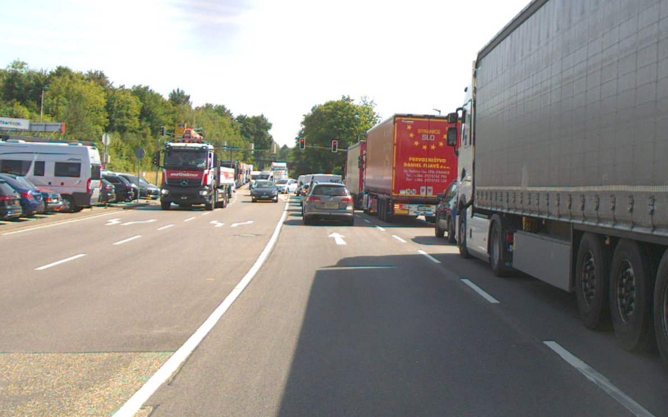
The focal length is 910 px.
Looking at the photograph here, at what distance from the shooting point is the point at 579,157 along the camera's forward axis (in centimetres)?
1007

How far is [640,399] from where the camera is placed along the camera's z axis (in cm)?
652

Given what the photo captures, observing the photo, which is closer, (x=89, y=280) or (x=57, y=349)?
(x=57, y=349)

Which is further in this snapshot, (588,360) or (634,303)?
(634,303)

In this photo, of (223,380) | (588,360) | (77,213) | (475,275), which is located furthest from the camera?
(77,213)

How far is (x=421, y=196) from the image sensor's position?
33.5 meters

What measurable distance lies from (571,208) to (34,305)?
6.74m

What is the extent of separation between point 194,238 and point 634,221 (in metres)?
17.2

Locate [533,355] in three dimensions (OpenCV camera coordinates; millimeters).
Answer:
(1828, 1284, 8299)

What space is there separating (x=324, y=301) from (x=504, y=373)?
16.1 ft

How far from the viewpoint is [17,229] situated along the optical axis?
2705cm

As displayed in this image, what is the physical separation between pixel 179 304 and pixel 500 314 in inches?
158

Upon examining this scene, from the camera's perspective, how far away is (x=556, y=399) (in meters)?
6.51

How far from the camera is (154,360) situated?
8.02 meters

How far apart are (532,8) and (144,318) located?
6563 mm

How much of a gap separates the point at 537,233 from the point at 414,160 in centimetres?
2090

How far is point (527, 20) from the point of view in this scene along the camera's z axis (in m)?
13.2

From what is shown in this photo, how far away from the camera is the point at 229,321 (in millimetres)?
10205

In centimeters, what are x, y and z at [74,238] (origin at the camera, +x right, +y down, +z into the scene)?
(-670, 74, 2396)

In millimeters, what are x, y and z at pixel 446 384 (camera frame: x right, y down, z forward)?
(865, 1291, 7000)

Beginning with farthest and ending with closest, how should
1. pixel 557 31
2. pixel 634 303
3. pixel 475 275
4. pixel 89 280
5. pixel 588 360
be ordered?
pixel 475 275 > pixel 89 280 > pixel 557 31 > pixel 634 303 > pixel 588 360

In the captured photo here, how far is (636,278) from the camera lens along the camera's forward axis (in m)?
8.32

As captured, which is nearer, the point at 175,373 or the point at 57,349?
the point at 175,373
